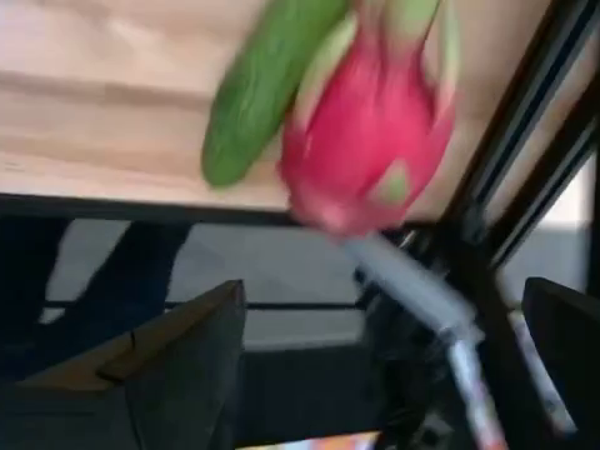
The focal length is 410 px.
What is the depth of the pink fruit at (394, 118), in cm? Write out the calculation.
Physical span ≈ 8.0 cm
Endpoints: (304, 80), (448, 141)
Span in the image = sqrt((448 - 304)^2 + (141 - 80)^2) = 156 px
Depth = focal length * physical span / span in the image = 410 * 8.0 / 156 = 21.0 cm
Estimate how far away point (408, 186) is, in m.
0.214
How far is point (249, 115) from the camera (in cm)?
21.8
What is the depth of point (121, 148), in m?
0.269
